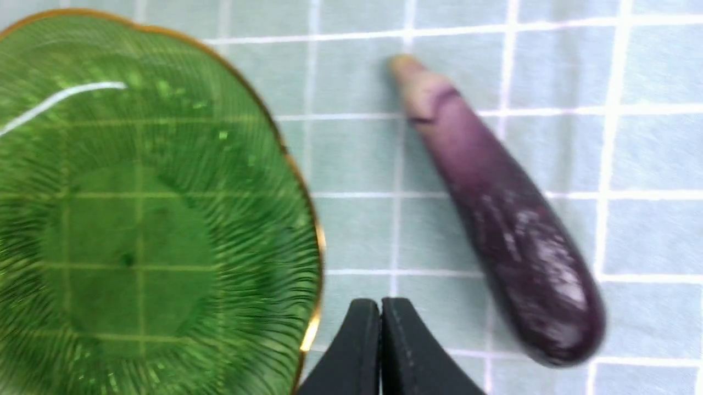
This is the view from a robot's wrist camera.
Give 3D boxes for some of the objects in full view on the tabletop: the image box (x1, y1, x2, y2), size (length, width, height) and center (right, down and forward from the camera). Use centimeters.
1. purple eggplant: [390, 55, 606, 367]; [15.1, 3.8, 2.9]; [6.4, -0.1, 21.7] cm

